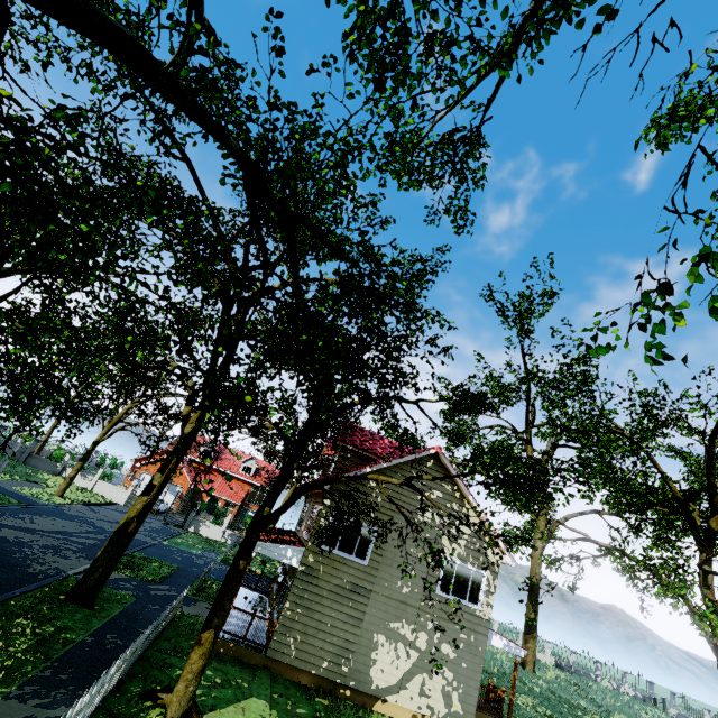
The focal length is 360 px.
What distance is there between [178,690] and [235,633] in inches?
214

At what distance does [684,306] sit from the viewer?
482 cm

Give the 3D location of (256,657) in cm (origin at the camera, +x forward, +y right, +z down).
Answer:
(1241, -355, 1034)

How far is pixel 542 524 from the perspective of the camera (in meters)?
32.7

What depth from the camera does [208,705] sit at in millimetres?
9258

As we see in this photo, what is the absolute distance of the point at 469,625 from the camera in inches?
559

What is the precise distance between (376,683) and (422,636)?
2.24 meters

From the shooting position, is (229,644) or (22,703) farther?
(229,644)

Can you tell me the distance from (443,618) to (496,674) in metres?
16.6

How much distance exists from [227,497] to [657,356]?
4897 centimetres

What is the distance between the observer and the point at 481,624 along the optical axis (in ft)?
46.9

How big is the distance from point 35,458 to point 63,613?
3080cm

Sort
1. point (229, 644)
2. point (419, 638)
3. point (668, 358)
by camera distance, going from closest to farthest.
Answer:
1. point (668, 358)
2. point (229, 644)
3. point (419, 638)

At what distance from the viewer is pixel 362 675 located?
507 inches

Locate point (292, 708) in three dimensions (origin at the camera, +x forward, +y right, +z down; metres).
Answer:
(10.68, -1.99, 10.40)

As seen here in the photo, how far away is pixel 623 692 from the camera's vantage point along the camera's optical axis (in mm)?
37344

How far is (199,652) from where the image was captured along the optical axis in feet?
28.5

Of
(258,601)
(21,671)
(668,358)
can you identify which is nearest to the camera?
(668,358)

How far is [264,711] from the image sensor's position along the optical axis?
32.4 feet

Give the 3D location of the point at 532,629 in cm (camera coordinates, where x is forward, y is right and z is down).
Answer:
(2948, 1424, 2225)

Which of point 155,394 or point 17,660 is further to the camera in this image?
point 155,394

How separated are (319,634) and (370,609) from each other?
2.05 meters

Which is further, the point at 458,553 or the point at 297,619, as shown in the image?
the point at 458,553
